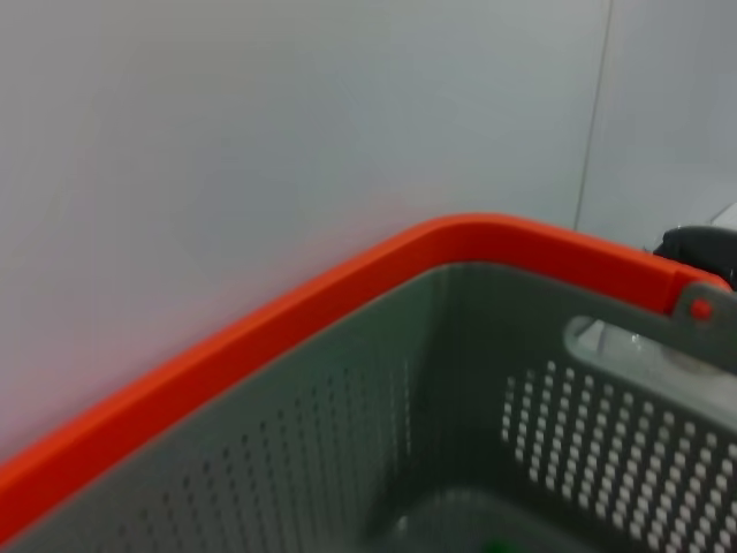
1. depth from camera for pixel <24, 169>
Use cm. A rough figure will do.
21
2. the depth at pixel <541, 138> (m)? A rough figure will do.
0.42
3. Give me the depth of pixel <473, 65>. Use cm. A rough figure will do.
35
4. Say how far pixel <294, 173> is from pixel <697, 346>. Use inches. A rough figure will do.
8
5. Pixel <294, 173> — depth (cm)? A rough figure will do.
29
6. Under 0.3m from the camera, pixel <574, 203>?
No.
